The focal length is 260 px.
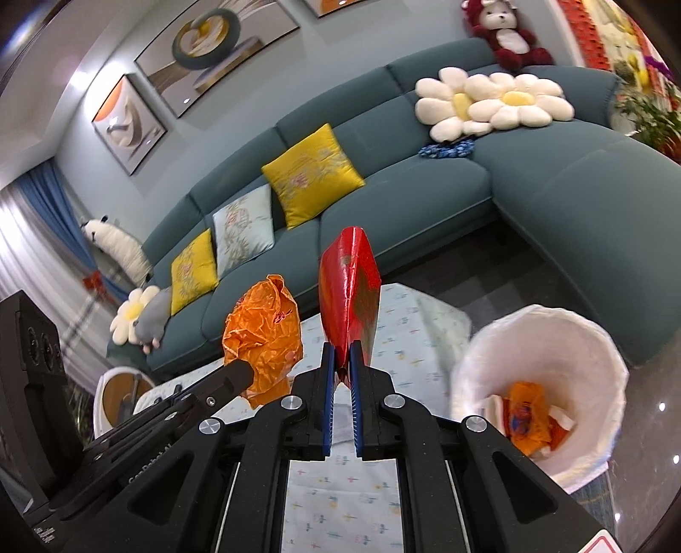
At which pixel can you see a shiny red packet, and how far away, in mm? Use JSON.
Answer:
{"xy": [352, 289], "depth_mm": 137}

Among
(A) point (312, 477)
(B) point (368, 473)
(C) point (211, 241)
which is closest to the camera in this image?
(B) point (368, 473)

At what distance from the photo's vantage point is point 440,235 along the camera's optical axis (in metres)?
0.890

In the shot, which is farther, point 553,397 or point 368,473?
point 553,397

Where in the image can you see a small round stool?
(124, 391)

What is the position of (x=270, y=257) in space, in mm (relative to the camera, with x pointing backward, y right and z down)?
(-1146, -318, -125)

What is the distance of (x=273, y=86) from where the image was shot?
118.1 cm

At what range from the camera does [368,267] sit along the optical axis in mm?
161

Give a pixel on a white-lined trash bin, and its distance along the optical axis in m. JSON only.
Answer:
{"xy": [542, 379], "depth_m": 0.365}

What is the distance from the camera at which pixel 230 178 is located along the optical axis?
1390 mm

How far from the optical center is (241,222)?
1.254 meters

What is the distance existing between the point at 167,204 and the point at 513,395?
6.957 feet

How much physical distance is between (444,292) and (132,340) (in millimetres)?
1833

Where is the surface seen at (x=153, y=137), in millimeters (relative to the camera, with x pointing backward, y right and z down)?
(-1245, -1298, -1018)

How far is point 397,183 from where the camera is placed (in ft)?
3.183

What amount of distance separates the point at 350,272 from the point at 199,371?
0.815 m

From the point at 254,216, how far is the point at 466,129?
1.129 m

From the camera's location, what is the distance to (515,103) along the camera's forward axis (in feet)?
2.596

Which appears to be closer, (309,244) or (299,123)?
(309,244)

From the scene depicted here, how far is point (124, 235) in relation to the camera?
161.8 centimetres
